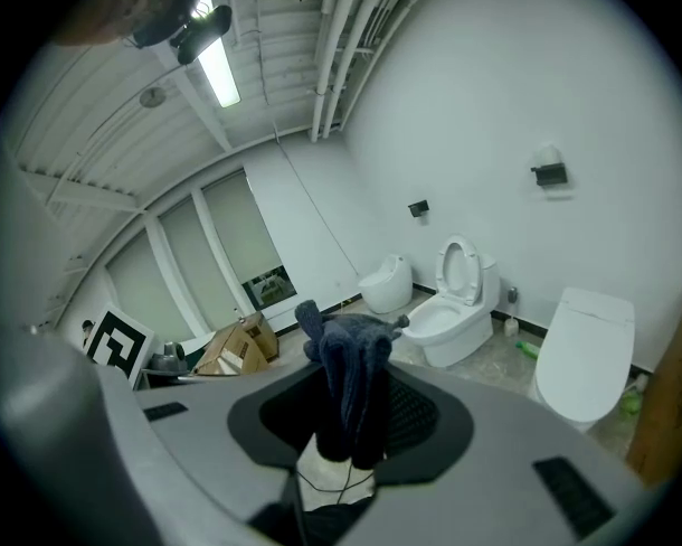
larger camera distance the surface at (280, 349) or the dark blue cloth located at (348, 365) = The surface at (280, 349).
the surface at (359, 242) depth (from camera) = 253cm.
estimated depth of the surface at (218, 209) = 216cm.
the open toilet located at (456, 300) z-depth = 98cm.
